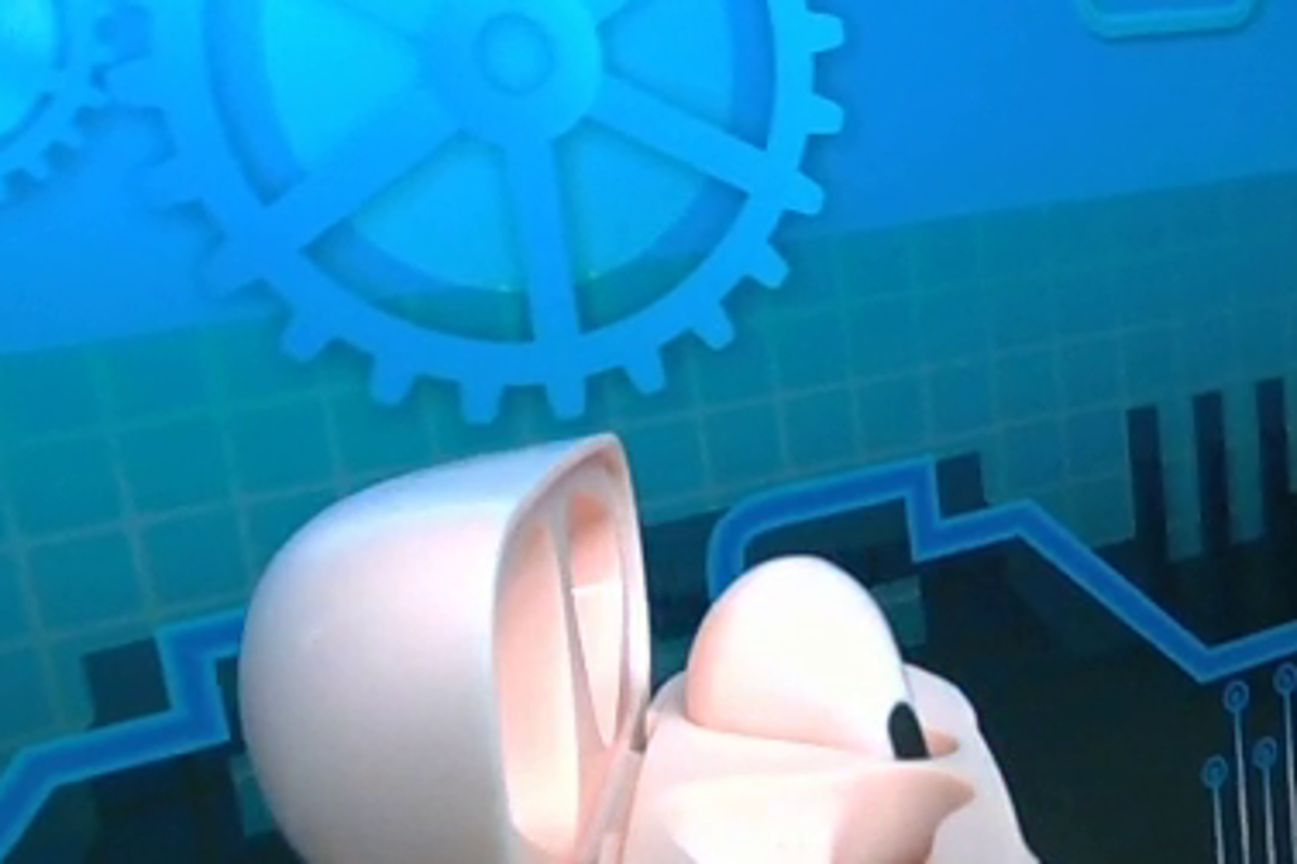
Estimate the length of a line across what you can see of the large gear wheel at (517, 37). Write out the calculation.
Physical size ≈ 27.4 cm
Opposite edges: (148, 49), (839, 27)
Size in the image = sqrt((839 - 148)^2 + (49 - 27)^2) = 691 px
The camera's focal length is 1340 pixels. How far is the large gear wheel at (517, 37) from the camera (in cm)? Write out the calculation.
Distance = focal length * physical size / size in the image = 1340 * 27.4 / 691 = 53.1 cm
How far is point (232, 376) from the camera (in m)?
0.495
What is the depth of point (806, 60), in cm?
57.7
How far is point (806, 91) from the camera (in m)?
0.579
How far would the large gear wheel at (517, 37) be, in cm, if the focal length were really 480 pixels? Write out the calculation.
Distance = focal length * physical size / size in the image = 480 * 27.4 / 691 = 19.0 cm
